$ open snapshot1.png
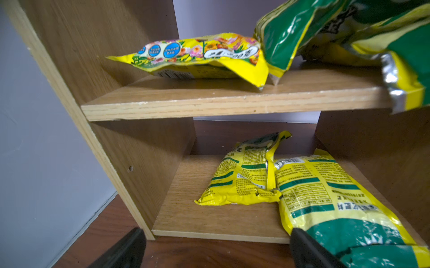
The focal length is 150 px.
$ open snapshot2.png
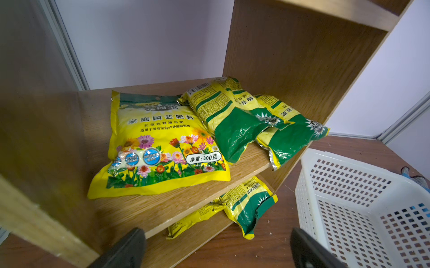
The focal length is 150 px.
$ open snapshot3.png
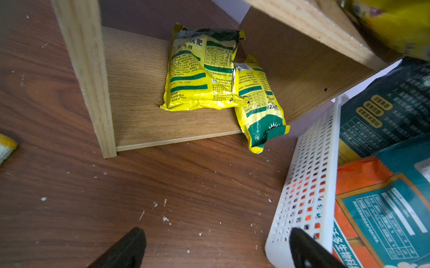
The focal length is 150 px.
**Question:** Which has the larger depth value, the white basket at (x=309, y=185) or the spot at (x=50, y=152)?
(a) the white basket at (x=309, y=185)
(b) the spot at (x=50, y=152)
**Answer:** (a)

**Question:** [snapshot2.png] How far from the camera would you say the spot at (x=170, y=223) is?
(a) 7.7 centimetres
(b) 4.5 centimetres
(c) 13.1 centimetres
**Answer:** (c)

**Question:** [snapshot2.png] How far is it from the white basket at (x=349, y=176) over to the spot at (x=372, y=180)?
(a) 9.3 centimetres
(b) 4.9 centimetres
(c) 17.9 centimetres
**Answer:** (b)

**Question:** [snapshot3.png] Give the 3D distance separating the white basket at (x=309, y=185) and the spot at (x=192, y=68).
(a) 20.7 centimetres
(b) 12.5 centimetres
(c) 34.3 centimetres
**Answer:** (a)

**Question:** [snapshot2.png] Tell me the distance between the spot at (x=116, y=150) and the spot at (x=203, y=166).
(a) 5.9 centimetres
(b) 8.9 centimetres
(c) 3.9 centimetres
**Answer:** (b)

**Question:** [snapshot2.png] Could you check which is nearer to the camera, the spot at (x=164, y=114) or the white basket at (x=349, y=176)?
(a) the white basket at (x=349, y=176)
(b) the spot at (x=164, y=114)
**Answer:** (b)

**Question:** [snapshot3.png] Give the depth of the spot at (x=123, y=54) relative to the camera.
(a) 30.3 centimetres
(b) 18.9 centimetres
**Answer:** (b)

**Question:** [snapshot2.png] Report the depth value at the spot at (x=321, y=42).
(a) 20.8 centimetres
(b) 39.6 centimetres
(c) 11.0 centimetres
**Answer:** (a)

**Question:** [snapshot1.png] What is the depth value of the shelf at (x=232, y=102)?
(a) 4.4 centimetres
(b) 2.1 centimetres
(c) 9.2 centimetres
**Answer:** (c)

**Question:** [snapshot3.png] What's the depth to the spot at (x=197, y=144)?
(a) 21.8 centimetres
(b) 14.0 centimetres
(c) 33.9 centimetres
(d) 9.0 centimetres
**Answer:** (a)

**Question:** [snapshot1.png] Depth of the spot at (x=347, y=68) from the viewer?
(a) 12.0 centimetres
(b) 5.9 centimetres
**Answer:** (a)

